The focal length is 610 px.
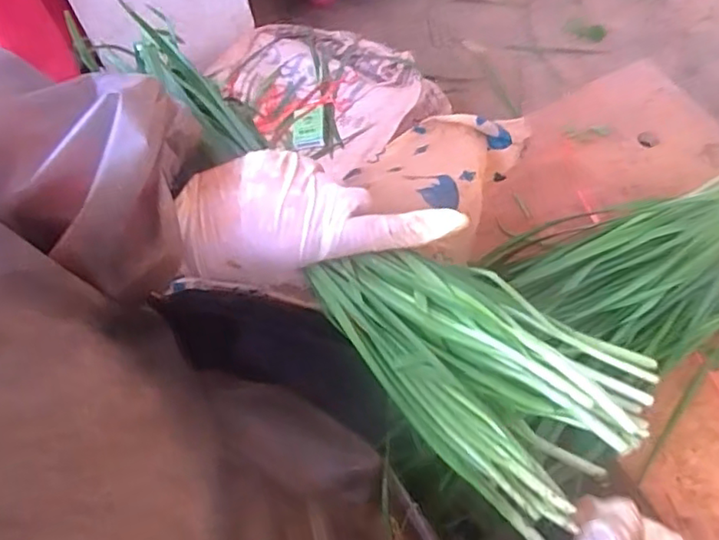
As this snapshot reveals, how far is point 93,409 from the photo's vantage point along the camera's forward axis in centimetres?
27.5

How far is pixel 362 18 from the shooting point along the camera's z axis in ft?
4.219

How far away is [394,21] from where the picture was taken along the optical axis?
4.253 feet

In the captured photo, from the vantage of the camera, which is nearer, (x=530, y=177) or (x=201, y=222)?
(x=201, y=222)

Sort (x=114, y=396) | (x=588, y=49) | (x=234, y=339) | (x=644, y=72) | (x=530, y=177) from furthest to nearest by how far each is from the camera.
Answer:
(x=588, y=49), (x=644, y=72), (x=530, y=177), (x=234, y=339), (x=114, y=396)

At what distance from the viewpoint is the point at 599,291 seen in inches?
22.94

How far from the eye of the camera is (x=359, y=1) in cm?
134.6

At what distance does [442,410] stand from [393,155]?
343 mm

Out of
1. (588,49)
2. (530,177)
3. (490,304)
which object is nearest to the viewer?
(490,304)

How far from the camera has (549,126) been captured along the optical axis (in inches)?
29.97

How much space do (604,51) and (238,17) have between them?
2.504 feet

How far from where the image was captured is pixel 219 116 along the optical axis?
0.423 meters

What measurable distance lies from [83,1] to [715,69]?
1200 millimetres

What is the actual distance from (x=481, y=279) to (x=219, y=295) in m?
0.224

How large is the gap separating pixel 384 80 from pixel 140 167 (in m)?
0.743

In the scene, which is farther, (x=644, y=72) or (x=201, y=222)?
(x=644, y=72)

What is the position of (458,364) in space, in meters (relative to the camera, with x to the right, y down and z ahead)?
(0.054, 0.052, 0.341)

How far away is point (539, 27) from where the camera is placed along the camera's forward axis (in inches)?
52.13

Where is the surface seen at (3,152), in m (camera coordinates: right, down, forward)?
(-0.190, -0.063, 0.321)

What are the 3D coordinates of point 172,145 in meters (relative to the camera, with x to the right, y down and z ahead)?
(-0.104, -0.069, 0.337)

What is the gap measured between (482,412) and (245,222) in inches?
6.63

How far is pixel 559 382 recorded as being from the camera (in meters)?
0.322

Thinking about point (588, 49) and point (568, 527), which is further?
point (588, 49)
